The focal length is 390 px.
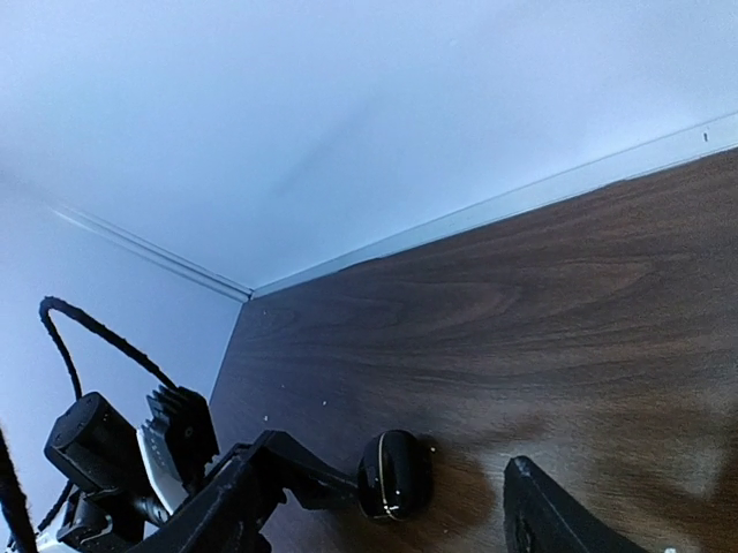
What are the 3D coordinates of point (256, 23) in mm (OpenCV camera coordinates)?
(-67, -141, 182)

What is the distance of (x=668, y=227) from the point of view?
13.7 centimetres

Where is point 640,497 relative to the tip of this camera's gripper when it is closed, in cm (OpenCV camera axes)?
(9.4, 2.6, 1.0)

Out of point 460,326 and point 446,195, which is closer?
point 460,326

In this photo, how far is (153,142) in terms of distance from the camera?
0.340 m

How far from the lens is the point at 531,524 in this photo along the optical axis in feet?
0.241

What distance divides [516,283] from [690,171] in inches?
4.35

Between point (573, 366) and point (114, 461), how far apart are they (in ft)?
0.951

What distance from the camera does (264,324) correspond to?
0.579 metres

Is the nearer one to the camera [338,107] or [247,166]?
[338,107]

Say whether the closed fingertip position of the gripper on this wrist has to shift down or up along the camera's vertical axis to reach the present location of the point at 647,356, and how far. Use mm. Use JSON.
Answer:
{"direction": "up", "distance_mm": 22}

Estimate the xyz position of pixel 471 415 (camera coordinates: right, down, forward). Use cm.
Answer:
(5.0, 7.4, 19.1)

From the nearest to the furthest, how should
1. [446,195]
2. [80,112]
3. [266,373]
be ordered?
[446,195] → [80,112] → [266,373]

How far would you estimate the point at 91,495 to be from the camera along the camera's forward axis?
21.3 centimetres

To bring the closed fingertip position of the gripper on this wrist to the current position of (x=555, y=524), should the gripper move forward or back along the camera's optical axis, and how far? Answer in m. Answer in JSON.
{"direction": "back", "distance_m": 0.031}

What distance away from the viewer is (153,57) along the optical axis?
0.223m

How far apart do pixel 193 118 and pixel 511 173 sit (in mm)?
253

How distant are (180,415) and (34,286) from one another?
72.9 cm

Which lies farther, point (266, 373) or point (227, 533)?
point (266, 373)

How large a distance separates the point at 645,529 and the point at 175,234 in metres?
0.701

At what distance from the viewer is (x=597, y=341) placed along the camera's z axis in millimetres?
148

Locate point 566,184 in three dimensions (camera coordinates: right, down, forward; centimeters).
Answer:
(11.2, -5.2, 20.6)

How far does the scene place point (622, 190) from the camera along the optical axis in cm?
16.6

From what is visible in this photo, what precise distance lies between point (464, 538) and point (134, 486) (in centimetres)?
22.8

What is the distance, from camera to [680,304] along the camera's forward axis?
121 mm

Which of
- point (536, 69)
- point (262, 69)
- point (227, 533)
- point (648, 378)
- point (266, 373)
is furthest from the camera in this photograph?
point (266, 373)

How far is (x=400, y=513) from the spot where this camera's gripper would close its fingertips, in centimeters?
11.5
